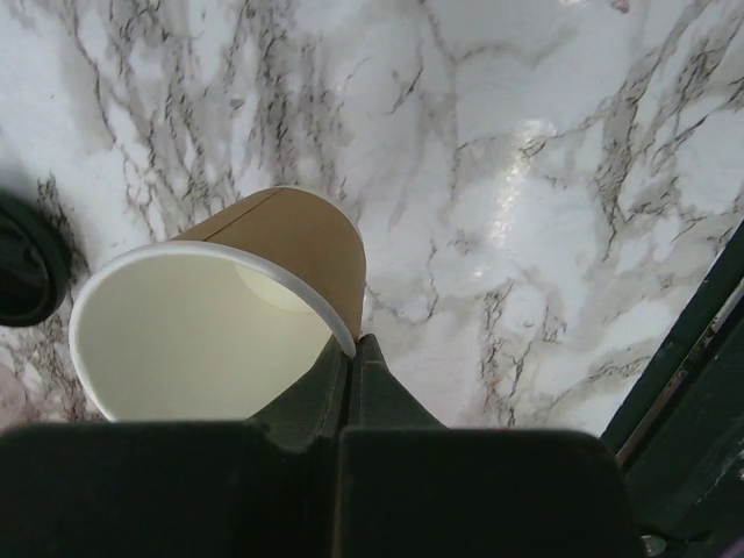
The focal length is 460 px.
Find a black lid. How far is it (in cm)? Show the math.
Position in the image: (22, 260)
Edges: (36, 209), (36, 324)
Size in the image = 324 - 209 = 115 px
Physical size ≈ 7.0 cm
Distance = focal length · physical size / size in the image = 460 · 7.0 / 115 = 28.0 cm
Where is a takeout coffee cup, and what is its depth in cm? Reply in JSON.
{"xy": [297, 244], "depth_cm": 13.7}
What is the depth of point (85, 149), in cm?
24.4
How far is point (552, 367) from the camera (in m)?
0.299
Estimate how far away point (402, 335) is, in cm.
29.3
